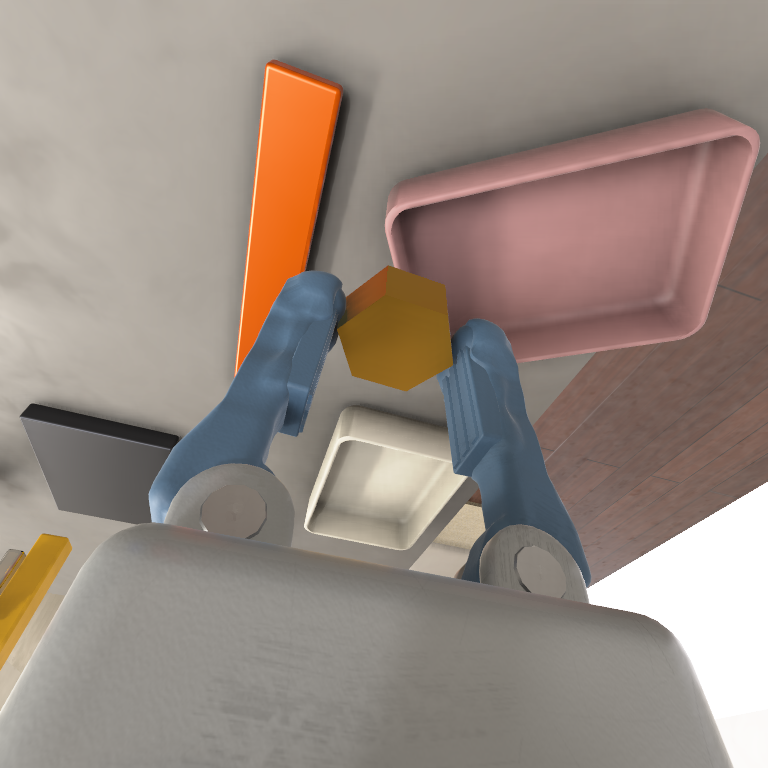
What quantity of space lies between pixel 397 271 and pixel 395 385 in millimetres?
31

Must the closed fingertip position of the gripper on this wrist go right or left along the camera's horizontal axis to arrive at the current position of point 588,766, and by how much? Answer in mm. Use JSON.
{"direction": "right", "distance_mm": 17}

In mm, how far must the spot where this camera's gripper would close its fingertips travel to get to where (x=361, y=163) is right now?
100

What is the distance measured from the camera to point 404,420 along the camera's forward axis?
0.284 m

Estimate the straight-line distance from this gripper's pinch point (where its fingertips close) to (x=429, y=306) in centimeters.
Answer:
2.0

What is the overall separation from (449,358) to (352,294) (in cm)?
3.1

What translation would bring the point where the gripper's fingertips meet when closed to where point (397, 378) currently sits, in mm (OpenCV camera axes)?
(1, 13, -3)

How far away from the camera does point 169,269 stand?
223mm

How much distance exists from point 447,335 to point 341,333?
2.7 cm

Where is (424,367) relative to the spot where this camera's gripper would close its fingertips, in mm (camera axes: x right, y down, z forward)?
(8, 10, -6)

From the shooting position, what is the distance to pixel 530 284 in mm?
214

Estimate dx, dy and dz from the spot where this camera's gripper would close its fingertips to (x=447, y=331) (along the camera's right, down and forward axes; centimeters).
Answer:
(1.3, 0.2, -1.4)

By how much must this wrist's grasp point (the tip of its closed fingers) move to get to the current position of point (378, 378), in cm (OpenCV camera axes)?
(-0.4, 1.3, -0.2)

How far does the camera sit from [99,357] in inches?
10.54

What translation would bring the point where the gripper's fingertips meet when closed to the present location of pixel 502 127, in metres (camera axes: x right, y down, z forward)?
(0.044, -0.086, 0.049)

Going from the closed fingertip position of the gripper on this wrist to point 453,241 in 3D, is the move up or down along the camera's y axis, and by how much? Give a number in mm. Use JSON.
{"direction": "up", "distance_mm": 51}

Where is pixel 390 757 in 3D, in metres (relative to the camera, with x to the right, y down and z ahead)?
(0.001, 0.032, 0.037)

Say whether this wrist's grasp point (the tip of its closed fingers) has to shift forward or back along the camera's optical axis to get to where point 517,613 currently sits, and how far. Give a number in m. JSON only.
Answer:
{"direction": "back", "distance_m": 0.072}

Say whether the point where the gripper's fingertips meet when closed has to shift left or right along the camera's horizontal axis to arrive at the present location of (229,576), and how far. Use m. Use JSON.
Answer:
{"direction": "left", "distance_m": 0.018}

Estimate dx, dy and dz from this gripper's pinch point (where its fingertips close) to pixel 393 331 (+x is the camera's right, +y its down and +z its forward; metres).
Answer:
(-0.001, 0.002, -0.014)
